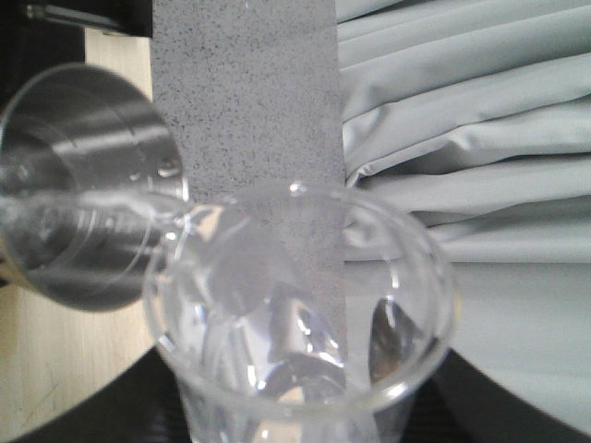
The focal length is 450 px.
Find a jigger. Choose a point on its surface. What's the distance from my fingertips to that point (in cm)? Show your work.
Where the fingertips would meet: at (301, 334), depth ≈ 11.7 cm
Jigger: at (80, 133), depth ≈ 9.8 cm
Forward = object depth - fingertip depth = 9.8 - 11.7 = -1.9 cm
Right of the fingertips ≈ -4.8 cm
Down from the fingertips ≈ -4.9 cm
Distance = √(forward² + right² + down²) = √((-1.9)² + (-4.8)² + (-4.9)²) = 7.1 cm
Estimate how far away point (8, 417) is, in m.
0.178
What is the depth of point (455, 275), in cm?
52.2
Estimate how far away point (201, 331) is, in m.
0.096
